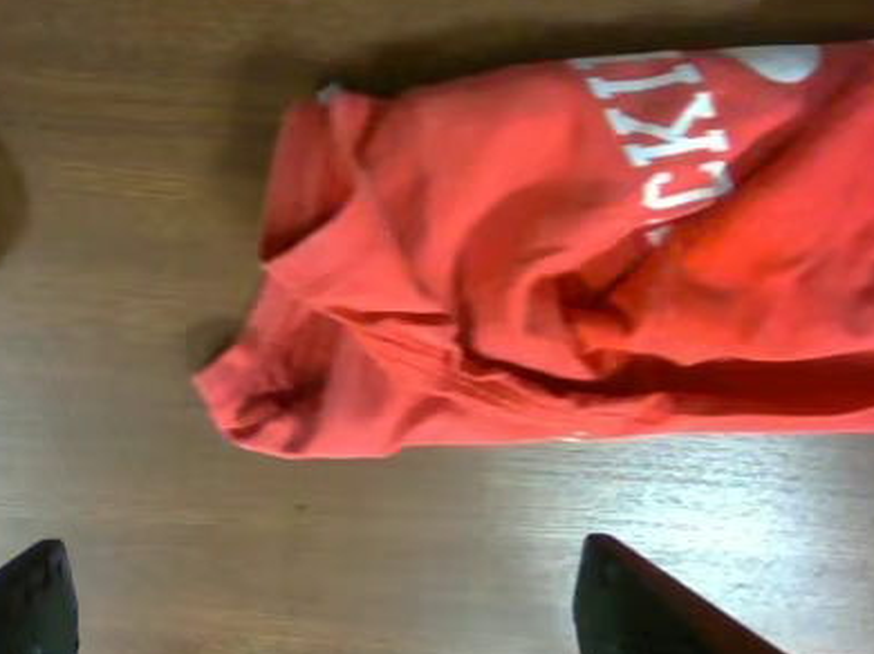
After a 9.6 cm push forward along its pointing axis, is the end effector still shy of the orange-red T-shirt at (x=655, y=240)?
yes

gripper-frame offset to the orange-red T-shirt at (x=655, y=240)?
12.9 cm right, 2.7 cm down, 20.3 cm forward

